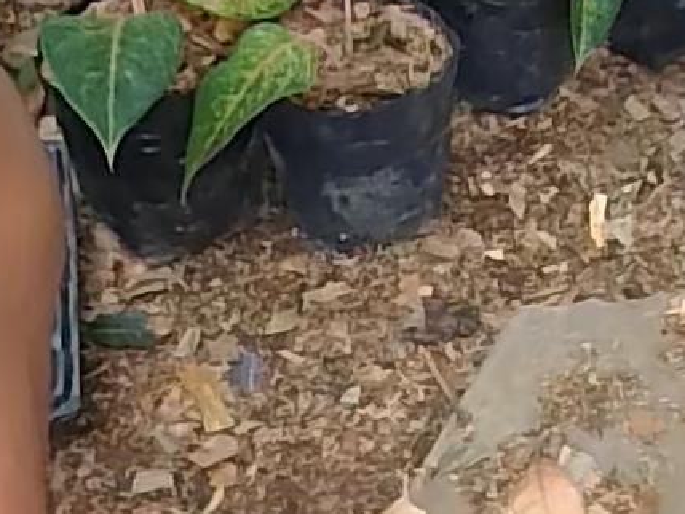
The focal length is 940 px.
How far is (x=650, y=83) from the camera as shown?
39.32 inches

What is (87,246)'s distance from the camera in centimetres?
87.5

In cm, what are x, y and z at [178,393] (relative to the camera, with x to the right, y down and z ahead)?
(-13.2, 11.1, 77.4)

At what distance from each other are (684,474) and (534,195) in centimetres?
31.9

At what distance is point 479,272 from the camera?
854mm

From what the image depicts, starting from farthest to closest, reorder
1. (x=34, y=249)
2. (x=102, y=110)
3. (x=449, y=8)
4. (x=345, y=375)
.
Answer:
1. (x=449, y=8)
2. (x=345, y=375)
3. (x=102, y=110)
4. (x=34, y=249)

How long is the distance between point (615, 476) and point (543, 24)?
425 millimetres

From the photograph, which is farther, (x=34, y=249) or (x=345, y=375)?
(x=345, y=375)

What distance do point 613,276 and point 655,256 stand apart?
4.8cm

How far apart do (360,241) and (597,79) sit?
33.8cm

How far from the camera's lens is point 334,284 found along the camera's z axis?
0.848 metres

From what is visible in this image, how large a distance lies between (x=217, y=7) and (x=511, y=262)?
1.087 ft

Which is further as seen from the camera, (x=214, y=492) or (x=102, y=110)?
(x=214, y=492)

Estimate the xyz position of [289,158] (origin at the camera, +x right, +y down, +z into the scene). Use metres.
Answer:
(-0.041, -0.079, 0.794)

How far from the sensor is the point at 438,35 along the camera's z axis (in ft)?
2.634

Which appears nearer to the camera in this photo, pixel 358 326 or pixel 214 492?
pixel 214 492

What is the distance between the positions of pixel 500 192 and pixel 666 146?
179 mm

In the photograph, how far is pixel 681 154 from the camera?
0.927 metres

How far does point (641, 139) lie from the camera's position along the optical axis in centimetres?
93.3

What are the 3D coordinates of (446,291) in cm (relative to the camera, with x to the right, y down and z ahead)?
(9.4, 3.1, 84.2)

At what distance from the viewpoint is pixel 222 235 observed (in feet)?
2.869

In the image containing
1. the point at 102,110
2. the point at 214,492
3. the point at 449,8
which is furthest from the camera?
the point at 449,8

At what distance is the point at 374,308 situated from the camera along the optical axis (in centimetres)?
83.5
